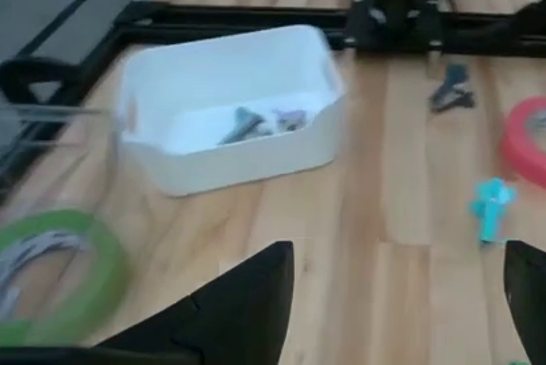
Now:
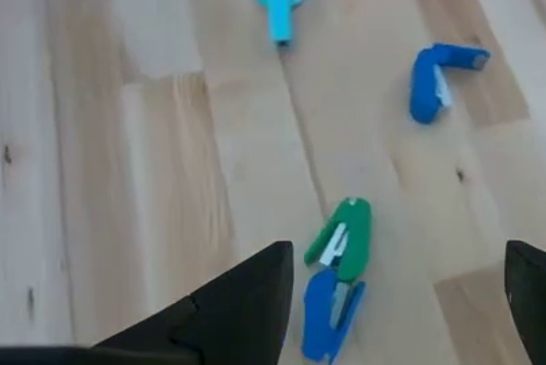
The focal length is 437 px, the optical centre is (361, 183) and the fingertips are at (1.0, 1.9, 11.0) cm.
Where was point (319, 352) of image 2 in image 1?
out of view
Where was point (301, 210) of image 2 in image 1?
[479, 357]
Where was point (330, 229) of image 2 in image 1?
out of view
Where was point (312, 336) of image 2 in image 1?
out of view
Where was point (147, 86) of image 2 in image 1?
[394, 247]
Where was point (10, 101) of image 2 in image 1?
[313, 236]
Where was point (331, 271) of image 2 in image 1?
out of view
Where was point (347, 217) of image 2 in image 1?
out of view
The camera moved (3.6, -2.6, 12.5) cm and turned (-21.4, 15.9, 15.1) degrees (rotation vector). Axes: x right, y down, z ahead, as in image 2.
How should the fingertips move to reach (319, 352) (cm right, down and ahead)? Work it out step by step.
Match in image 1: out of view, so can't triangulate
Depth by eye ≈ 18.4 cm
Right of the camera = (x - centre x) · depth / focal length = (319 - 361) · 18.4 / 437 = -1.8 cm
Down from the camera = (y - centre y) · depth / focal length = (352 - 183) · 18.4 / 437 = 7.1 cm
From the fingertips = (right, down, depth) - fingertips = (-1.8, 7.1, 18.4) - (1.0, 1.9, 11.0) = (-2.8, 5.2, 7.4) cm
Between the fingers? no
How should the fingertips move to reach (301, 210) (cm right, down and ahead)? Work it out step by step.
Match in image 1: (479, 357)
Lens distortion: small
Corrected for the turn = (479, 357) rotated by (21.4, -15.9, -15.1) degrees = (368, 166)
Disparity in x = 368 - 301 = 67 px
Pixels from centre = 368 - 361 = 7 px
Depth = (focal length · move right - pixels from centre · move ahead) / disparity = (437 · 3.6 - 7 · 12.5) / 67 = (1573.2 - 87.5) / 67 = 1485.7 / 67 = 22.2 cm
Right of the camera = (x - centre x) · depth / focal length = (301 - 361) · 22.2 / 437 = -3.0 cm
Down from the camera = (y - centre y) · depth / focal length = (210 - 183) · 22.2 / 437 = 1.4 cm
From the fingertips = (right, down, depth) - fingertips = (-3.0, 1.4, 22.2) - (1.0, 1.9, 11.0) = (-4.0, -0.5, 11.2) cm
Between the fingers? no
